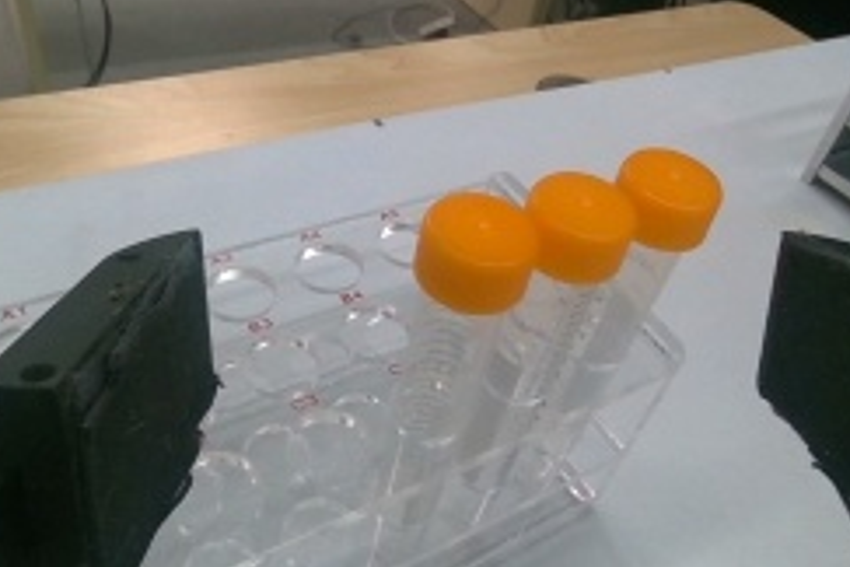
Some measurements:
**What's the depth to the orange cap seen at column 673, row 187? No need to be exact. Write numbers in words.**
one hundred forty-nine millimetres

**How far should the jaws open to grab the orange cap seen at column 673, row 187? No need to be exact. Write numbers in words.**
nineteen millimetres

